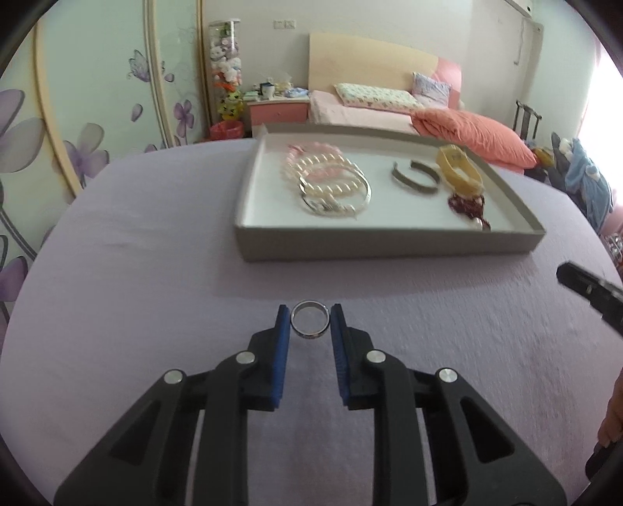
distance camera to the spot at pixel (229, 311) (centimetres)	14.9
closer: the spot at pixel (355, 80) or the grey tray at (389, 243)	grey tray at (389, 243)
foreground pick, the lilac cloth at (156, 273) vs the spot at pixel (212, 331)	spot at pixel (212, 331)
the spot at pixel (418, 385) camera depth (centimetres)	6.2
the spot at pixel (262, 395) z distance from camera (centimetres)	5.9
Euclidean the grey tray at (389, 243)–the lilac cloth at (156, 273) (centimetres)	18.4
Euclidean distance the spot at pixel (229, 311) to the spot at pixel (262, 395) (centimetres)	9.8
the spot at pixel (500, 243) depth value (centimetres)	17.6
